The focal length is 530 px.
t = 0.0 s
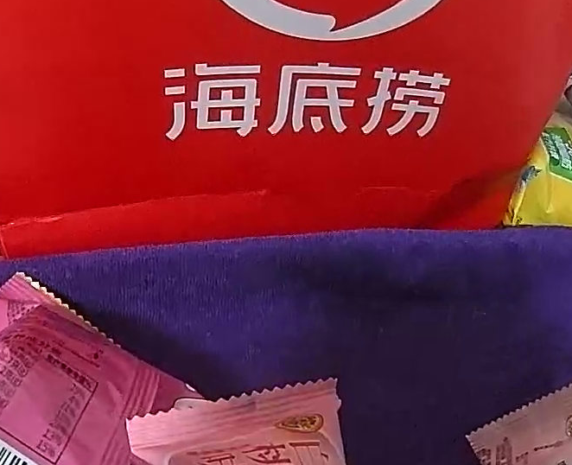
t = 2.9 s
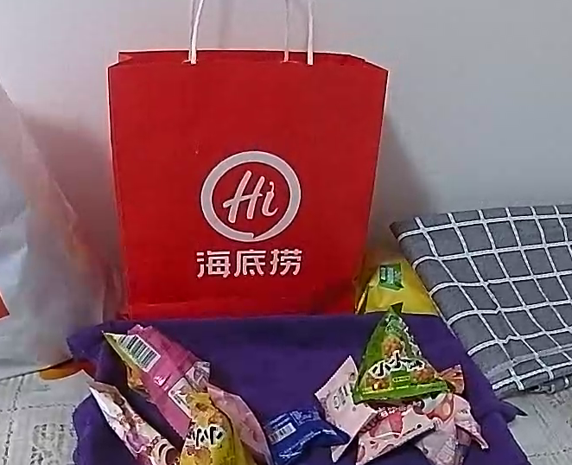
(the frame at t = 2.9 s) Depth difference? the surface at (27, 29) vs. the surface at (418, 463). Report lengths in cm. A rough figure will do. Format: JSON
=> {"result_cm": 7}
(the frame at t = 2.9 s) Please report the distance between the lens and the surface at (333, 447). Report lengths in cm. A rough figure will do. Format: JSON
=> {"result_cm": 39}
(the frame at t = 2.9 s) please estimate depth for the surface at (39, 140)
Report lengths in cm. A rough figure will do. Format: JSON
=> {"result_cm": 50}
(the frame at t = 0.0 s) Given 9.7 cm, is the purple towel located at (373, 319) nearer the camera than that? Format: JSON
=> {"result": false}
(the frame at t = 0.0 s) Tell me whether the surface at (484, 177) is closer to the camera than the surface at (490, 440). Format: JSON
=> {"result": false}
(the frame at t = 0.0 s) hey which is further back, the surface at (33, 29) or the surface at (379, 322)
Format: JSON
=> {"result": "surface at (379, 322)"}
